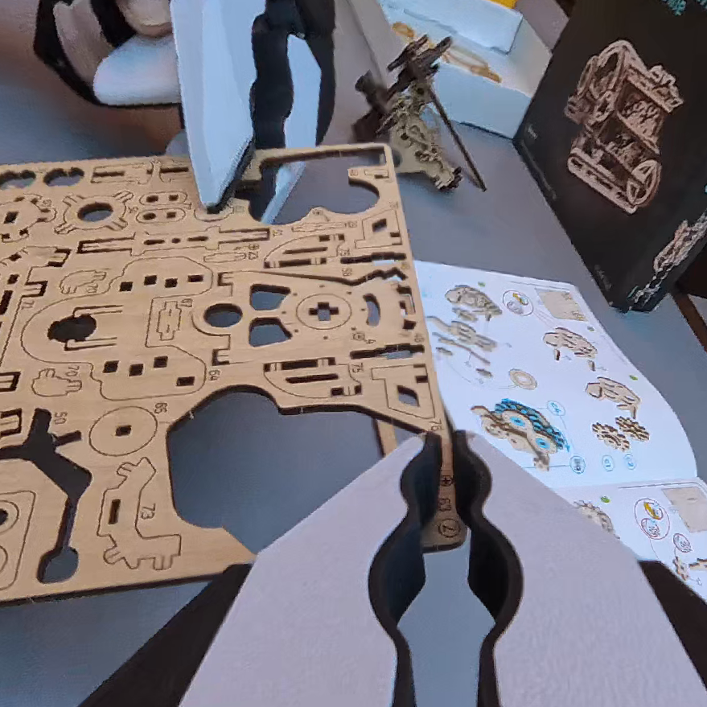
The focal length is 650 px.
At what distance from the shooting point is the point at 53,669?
16.8 cm

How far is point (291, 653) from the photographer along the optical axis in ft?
0.25

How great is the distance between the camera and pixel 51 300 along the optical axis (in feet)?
0.65

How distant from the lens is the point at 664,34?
1.289ft

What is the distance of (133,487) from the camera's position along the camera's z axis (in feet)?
0.48

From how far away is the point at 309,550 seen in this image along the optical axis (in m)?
0.10

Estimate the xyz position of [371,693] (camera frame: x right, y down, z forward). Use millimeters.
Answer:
(2, 40, 69)

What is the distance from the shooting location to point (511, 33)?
2.216 feet

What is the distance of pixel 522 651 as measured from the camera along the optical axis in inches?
2.85

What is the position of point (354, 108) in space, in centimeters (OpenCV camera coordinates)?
(0.6, -15.2, 47.9)

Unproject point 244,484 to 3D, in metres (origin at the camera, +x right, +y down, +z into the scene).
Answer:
(-0.037, 0.048, 0.228)

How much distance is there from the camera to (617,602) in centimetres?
7.9
